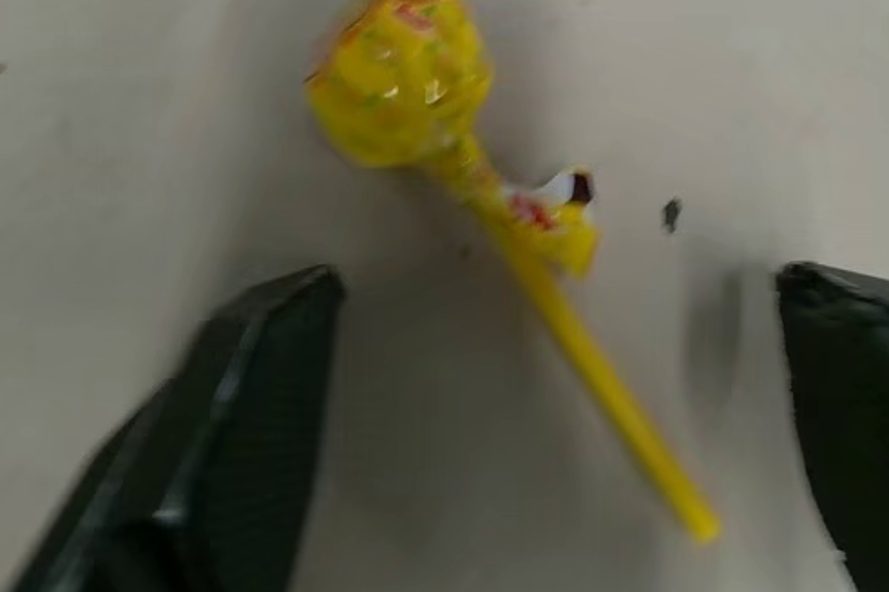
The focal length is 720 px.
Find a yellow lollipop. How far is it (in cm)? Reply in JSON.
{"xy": [464, 171], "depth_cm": 9.7}
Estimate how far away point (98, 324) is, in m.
0.09
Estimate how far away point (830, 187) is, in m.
0.11
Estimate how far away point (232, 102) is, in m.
0.10
